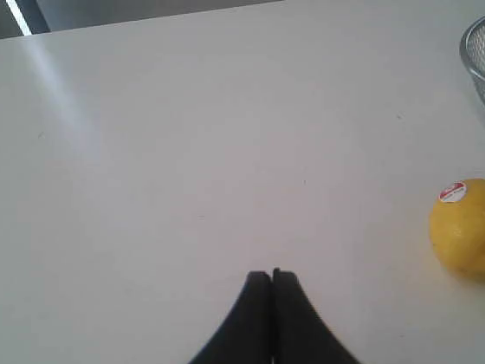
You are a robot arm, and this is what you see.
You're trying to reach the lemon at [483, 236]. Move left or right?
right
